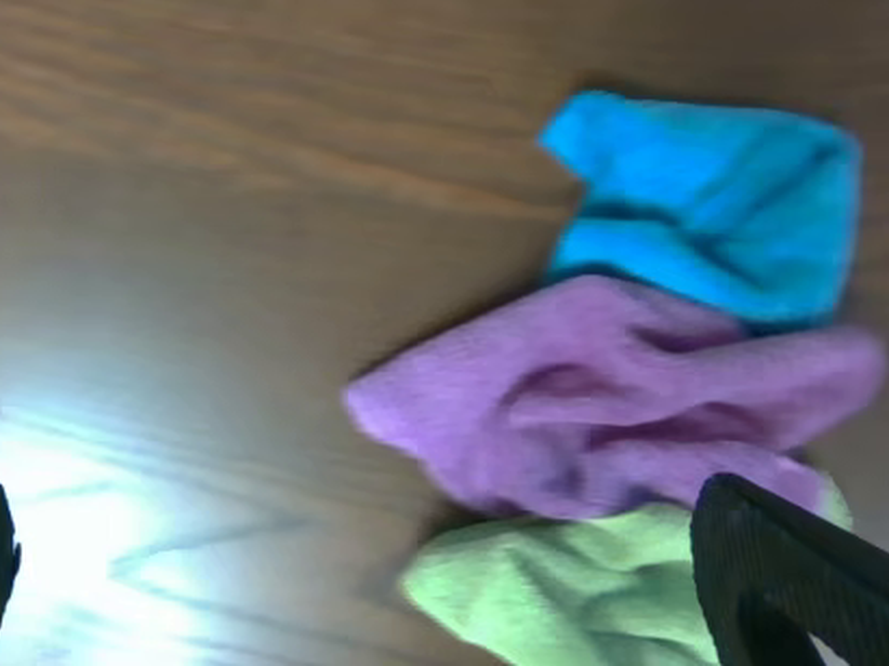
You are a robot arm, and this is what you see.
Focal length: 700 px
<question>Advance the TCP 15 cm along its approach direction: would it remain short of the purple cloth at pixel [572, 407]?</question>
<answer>yes</answer>
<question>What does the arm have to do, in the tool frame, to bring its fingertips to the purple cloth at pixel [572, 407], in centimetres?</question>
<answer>right by 11.2 cm / down by 13.2 cm / forward by 21.6 cm</answer>
